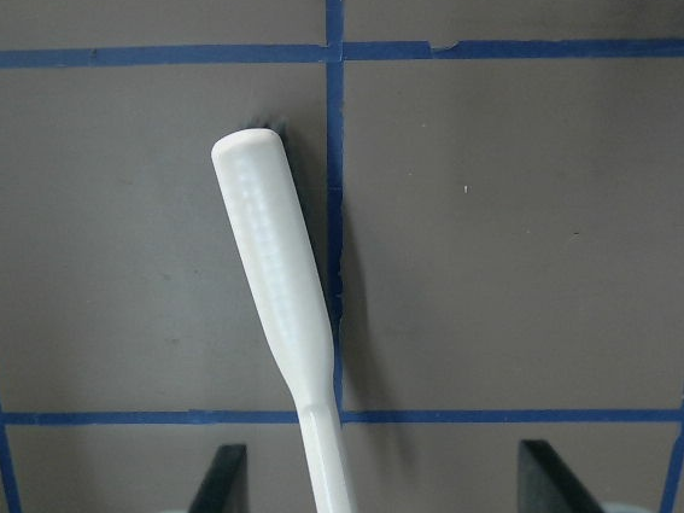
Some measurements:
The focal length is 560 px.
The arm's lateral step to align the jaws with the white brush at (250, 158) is 57mm left.
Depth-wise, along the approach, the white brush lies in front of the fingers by 126mm.
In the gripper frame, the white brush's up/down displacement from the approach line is 99mm up.
